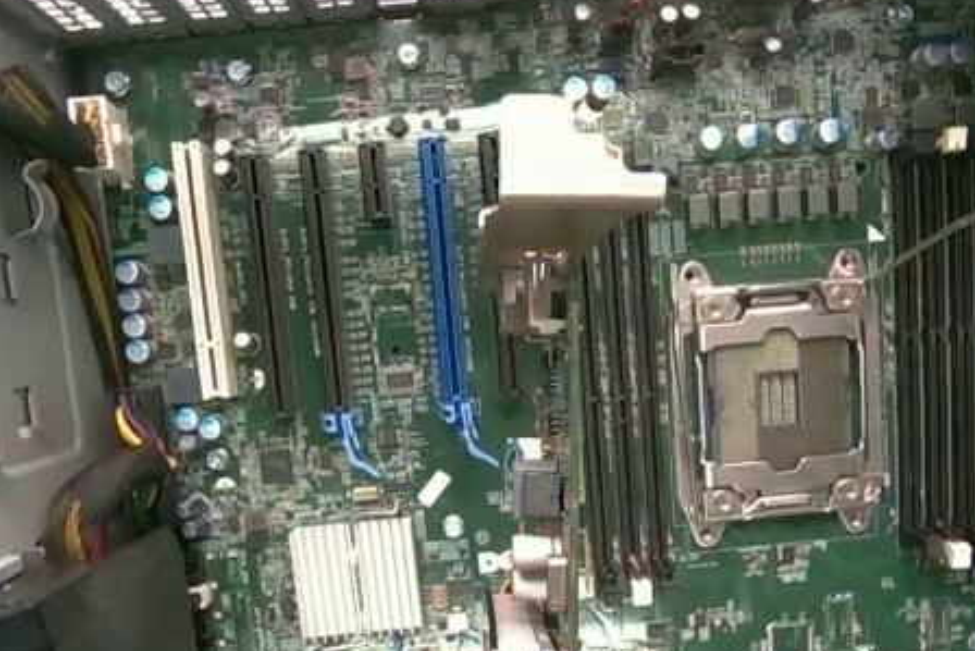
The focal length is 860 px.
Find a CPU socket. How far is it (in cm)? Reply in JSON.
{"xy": [778, 362], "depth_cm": 30.6}
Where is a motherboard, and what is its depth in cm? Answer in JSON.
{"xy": [797, 436], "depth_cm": 30.9}
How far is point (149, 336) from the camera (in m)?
0.30
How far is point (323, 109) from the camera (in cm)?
29.4
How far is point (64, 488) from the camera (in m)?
0.24
